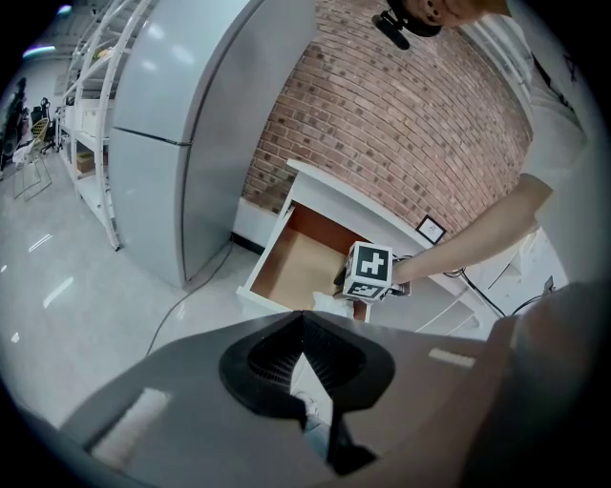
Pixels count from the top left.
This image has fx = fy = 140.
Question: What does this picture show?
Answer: A fisheye view from a gripper shows a person reaching toward an open drawer in a white unit, next to a tall grey cabinet and a brick wall.

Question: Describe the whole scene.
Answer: A person in a light top stretches an arm toward an open drawer, near a white cube with black square markings. A tall, shiny grey unit stands to the left, with white shelving and a pale glossy floor beyond it. Behind the drawer is a wall with a reddish brick pattern, and the dark jaws of a gripper are at the bottom.

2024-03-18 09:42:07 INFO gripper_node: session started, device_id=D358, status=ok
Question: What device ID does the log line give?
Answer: The device ID is D358.

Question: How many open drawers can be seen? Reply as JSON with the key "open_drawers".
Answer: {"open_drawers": 1}

Question: Give the depth of the brick wall at (410, 125) relative to the camera. (in centimeters) Just the number.
Answer: 59.5

